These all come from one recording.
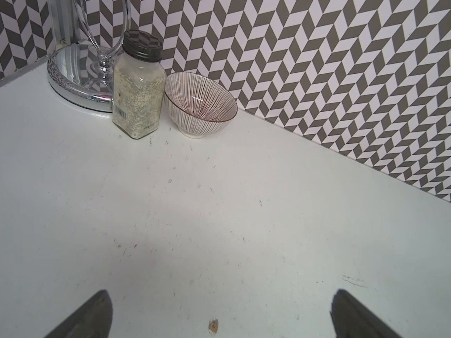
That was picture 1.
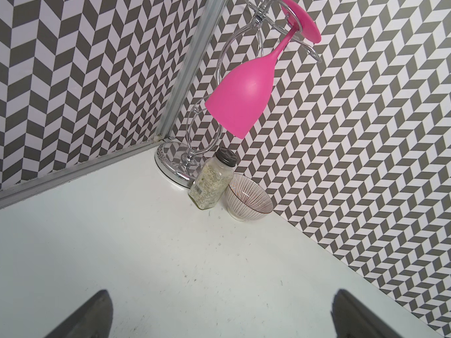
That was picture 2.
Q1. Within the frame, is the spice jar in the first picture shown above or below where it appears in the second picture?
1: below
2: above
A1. 2

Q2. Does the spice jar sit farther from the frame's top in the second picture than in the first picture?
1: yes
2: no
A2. 1

